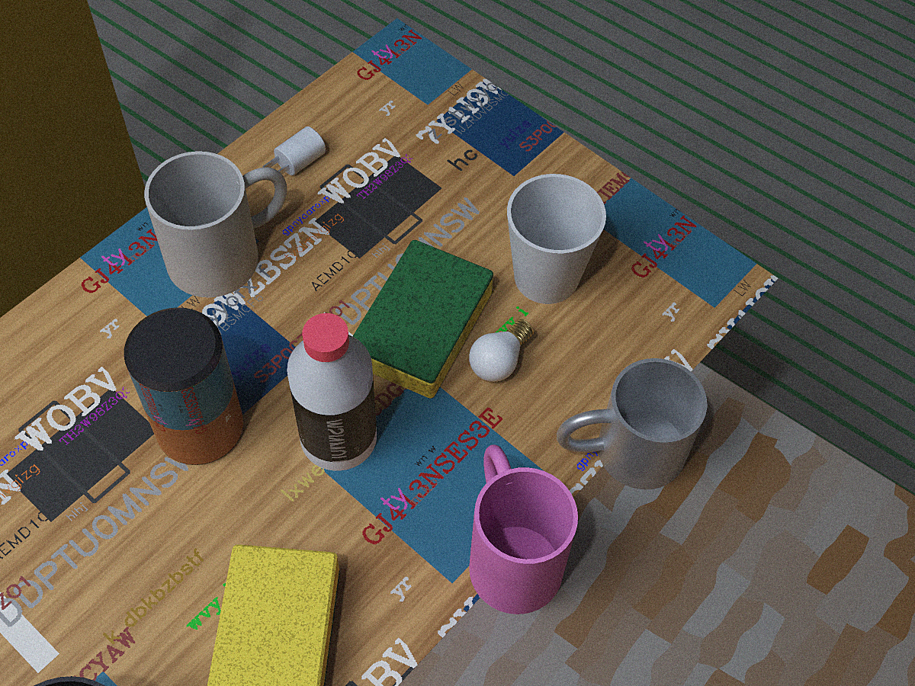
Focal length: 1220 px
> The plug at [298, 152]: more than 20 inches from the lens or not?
Yep
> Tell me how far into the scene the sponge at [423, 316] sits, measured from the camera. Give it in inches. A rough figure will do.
37 inches
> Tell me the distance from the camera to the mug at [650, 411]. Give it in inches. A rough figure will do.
37 inches
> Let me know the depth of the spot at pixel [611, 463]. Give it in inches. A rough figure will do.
36 inches
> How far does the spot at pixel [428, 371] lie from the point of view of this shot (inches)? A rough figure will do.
36 inches
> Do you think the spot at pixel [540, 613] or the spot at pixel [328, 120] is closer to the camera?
The spot at pixel [540, 613]
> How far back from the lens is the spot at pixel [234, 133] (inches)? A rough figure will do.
75 inches
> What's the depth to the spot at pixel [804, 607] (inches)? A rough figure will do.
34 inches
